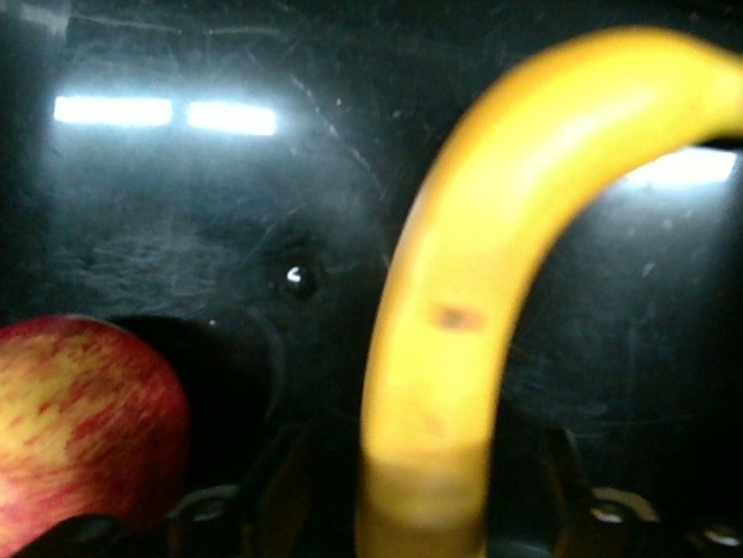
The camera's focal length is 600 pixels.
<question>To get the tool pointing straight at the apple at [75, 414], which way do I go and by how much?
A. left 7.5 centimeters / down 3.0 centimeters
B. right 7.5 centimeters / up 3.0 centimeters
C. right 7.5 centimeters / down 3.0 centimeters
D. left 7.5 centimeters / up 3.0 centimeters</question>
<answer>D</answer>
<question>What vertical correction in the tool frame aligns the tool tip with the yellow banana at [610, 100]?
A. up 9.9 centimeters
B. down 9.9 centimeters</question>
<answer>A</answer>
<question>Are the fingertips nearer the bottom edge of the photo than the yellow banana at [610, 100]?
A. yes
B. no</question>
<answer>A</answer>
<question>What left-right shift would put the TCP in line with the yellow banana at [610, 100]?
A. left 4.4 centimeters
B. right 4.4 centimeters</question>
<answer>B</answer>
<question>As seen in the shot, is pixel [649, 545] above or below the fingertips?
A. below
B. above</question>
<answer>A</answer>
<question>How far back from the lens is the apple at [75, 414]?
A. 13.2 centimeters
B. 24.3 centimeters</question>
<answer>A</answer>
